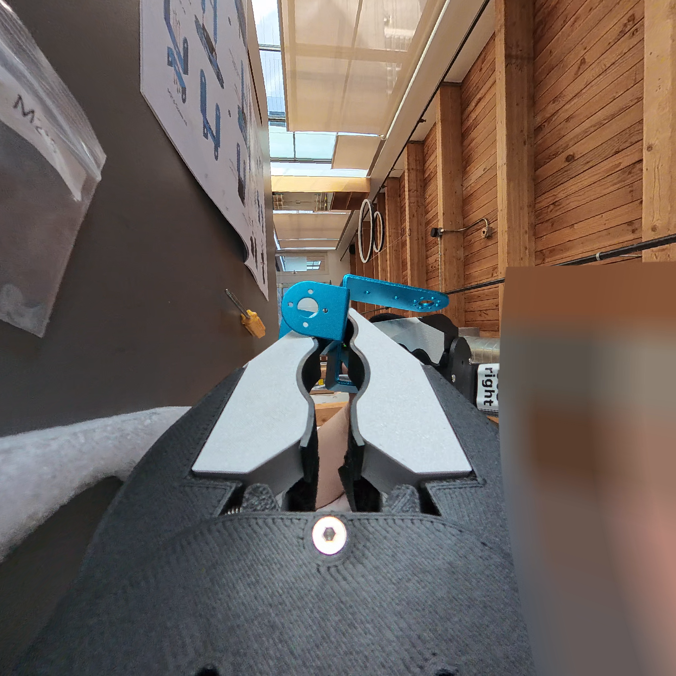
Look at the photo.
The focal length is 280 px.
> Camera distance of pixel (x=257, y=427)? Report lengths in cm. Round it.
7 cm.
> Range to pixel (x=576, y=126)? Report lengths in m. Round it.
2.32 m.
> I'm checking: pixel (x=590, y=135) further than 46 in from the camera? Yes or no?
Yes.
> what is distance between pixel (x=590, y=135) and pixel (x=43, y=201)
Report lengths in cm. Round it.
334 cm.
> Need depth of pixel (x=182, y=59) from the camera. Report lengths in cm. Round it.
16 cm.
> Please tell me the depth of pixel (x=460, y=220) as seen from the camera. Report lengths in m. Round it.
3.95 m.
